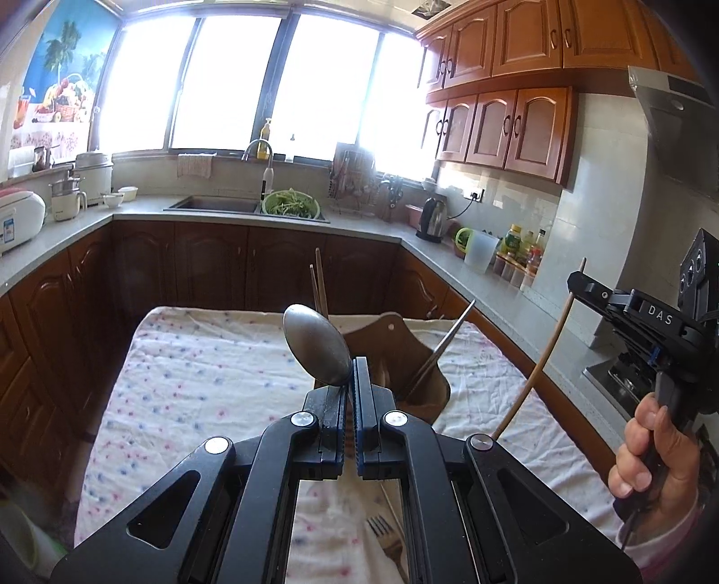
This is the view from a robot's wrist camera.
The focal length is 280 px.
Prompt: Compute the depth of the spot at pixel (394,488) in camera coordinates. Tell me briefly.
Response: I'd estimate 0.28 m.

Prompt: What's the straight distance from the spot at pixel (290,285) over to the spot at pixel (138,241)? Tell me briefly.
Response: Close to 0.79 m.

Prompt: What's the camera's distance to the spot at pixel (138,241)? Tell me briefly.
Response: Depth: 1.01 m.

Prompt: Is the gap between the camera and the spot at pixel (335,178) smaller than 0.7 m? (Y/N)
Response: N

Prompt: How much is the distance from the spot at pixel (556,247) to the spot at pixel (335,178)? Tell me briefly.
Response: About 1.18 m.

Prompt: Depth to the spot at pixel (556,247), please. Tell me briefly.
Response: Depth: 0.79 m.

